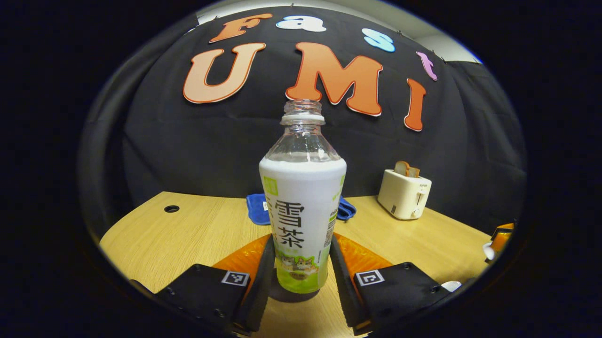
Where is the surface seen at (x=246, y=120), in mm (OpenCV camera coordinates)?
(-165, -178, 417)

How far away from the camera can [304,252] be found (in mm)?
98

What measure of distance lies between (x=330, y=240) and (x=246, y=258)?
6.9cm

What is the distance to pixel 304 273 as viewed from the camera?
0.353 ft

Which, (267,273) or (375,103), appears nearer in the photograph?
(267,273)

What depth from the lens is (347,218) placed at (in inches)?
15.52

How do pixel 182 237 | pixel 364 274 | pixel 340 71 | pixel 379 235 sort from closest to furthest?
1. pixel 364 274
2. pixel 182 237
3. pixel 379 235
4. pixel 340 71

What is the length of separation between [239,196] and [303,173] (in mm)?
488

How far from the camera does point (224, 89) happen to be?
1.225 ft

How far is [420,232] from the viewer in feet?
1.013

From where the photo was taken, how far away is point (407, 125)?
1.661 ft

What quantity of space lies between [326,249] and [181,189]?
0.586 m

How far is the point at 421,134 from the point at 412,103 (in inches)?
6.73

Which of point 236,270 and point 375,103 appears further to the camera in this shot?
point 375,103

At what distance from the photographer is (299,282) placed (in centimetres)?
11.1

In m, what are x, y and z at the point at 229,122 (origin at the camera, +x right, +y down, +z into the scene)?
(-0.221, -0.173, 0.409)

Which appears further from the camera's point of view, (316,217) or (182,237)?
(182,237)

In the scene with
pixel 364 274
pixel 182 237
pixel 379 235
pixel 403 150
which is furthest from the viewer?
pixel 403 150

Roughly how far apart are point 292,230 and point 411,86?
2.698ft

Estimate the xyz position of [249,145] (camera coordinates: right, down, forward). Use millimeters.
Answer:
(-157, -91, 445)

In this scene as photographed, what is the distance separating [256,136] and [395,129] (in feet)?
1.756

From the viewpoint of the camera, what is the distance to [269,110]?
0.419 meters

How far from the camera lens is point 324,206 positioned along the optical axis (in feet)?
0.285
